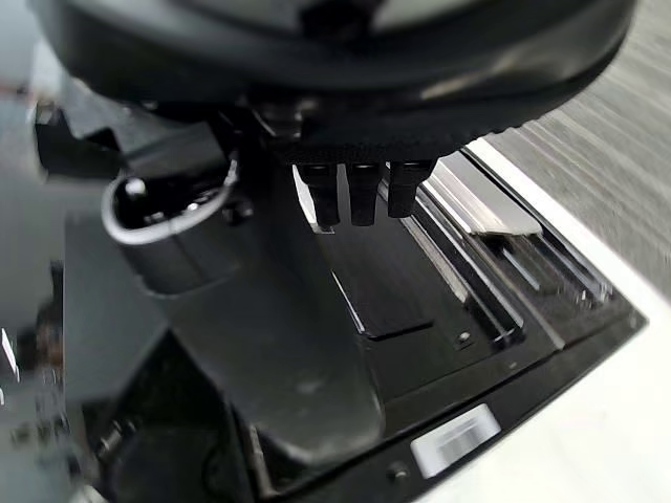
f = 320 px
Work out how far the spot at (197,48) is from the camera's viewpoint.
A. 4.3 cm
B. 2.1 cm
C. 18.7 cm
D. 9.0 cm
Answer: A. 4.3 cm
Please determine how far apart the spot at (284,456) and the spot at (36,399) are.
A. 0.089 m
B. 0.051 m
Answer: A. 0.089 m
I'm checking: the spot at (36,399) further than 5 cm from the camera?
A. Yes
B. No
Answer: A. Yes
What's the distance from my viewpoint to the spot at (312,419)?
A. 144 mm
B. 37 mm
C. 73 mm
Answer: C. 73 mm
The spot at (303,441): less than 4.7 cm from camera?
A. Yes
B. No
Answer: B. No
